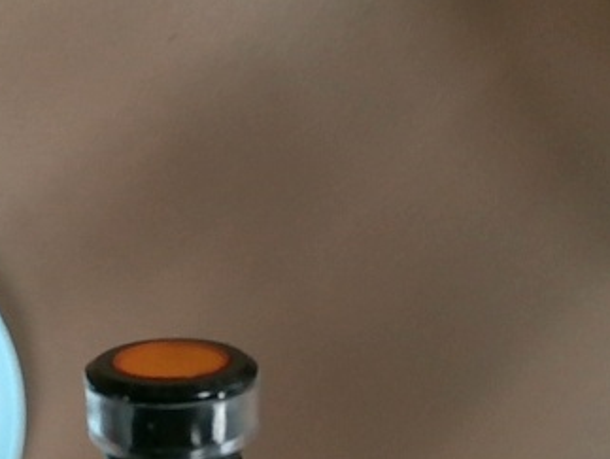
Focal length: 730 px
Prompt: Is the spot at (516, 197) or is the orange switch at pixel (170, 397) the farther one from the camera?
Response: spot at (516, 197)

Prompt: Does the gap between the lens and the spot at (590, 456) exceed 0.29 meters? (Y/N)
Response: Y.

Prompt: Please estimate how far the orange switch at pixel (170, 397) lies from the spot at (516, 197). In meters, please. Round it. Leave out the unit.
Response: 0.30

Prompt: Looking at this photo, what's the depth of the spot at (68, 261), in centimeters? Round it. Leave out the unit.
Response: 30

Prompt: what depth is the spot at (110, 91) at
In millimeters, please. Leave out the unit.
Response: 305

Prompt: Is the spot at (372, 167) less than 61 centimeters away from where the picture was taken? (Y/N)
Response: Y.

